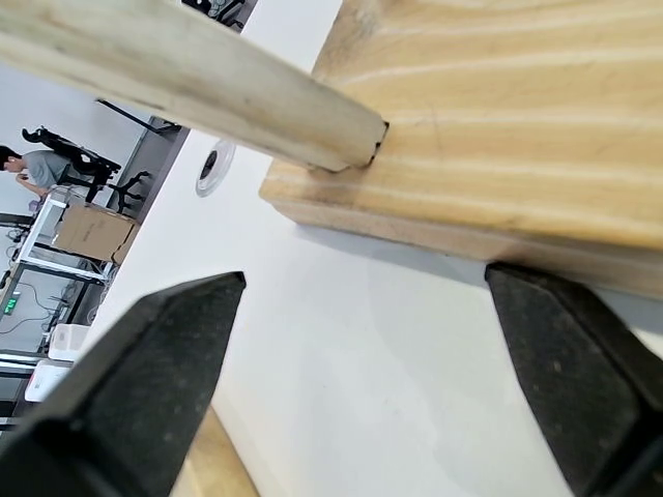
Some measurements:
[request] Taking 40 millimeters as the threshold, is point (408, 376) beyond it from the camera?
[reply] Yes.
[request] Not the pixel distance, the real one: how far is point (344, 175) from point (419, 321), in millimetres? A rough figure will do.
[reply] Around 58 millimeters.
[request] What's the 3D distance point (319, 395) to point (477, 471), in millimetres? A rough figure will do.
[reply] Around 63 millimeters.
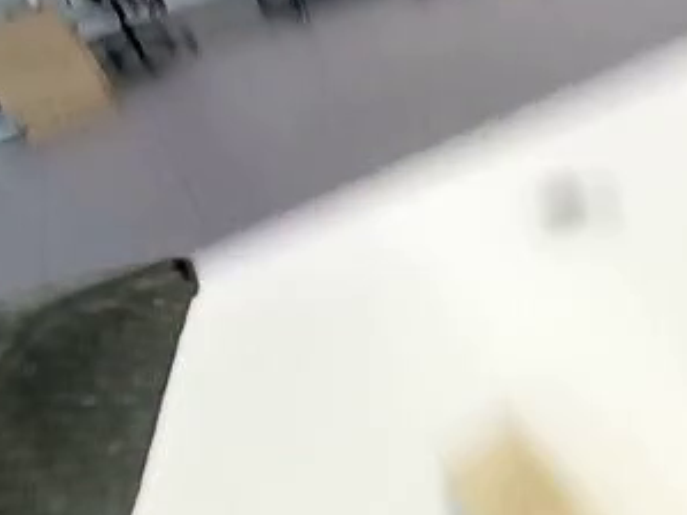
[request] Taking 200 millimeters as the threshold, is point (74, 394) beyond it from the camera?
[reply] No.
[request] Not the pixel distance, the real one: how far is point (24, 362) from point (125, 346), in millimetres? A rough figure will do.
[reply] Around 18 millimeters.
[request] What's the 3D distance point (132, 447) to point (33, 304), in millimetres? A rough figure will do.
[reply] Around 21 millimeters.
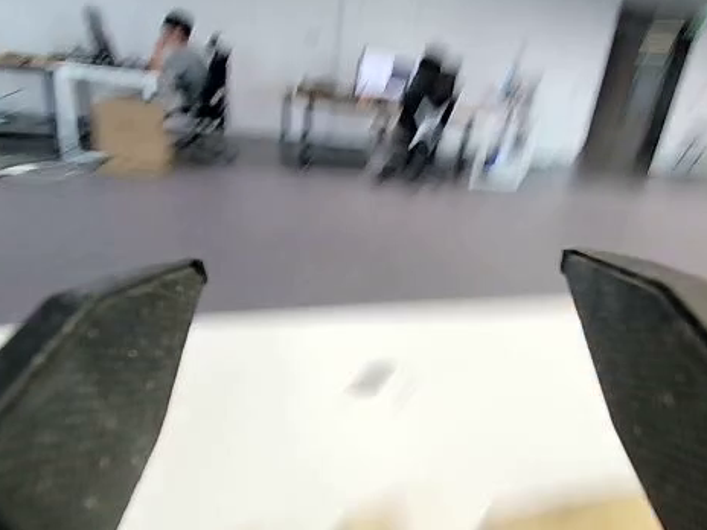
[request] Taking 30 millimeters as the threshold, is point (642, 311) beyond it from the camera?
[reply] Yes.
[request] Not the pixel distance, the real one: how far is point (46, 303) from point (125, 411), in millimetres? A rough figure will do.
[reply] Around 19 millimeters.
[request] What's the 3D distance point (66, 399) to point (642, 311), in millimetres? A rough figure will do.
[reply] Around 80 millimeters.
